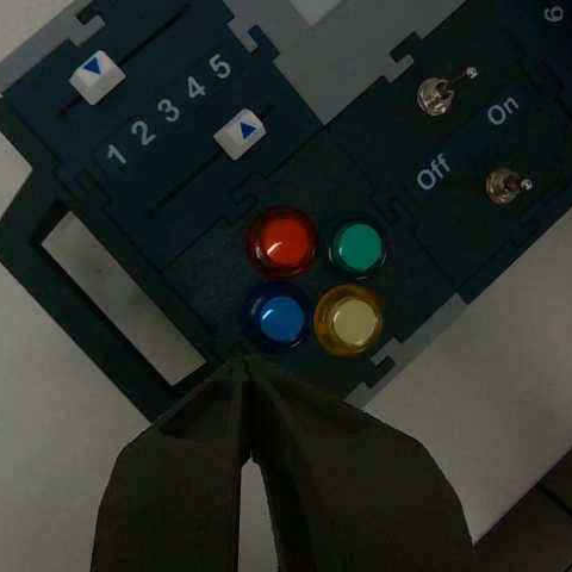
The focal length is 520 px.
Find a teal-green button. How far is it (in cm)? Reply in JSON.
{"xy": [356, 247], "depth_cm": 22.5}
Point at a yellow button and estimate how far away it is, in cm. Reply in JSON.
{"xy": [349, 322], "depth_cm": 22.6}
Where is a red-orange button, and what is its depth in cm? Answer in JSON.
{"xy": [283, 240], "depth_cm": 22.0}
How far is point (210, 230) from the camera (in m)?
0.225
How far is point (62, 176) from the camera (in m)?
0.216
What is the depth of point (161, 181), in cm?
22.2
